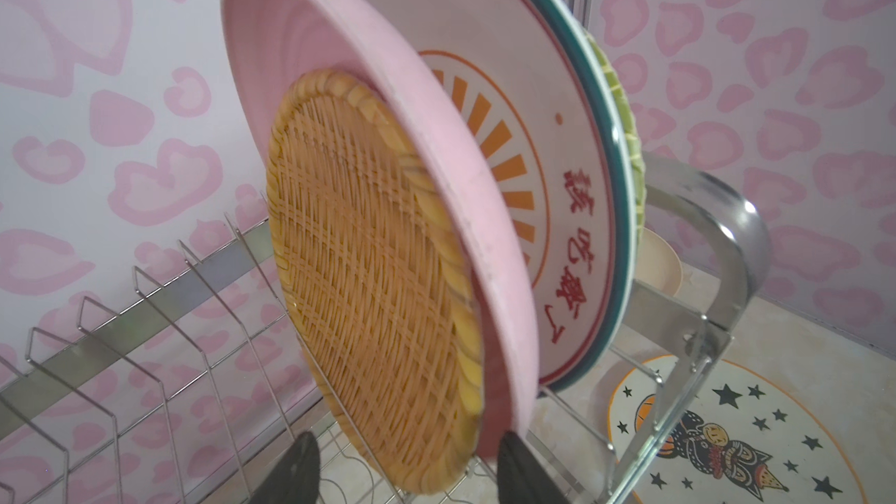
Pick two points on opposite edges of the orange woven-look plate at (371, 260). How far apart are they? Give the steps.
Physical span ≈ 15.9 cm
Opposite edges: (298, 80), (453, 481)
Apparent span = sqrt((453 - 298)^2 + (481 - 80)^2) = 430 px
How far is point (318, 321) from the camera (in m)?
0.205
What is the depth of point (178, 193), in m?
0.348
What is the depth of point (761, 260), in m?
0.125
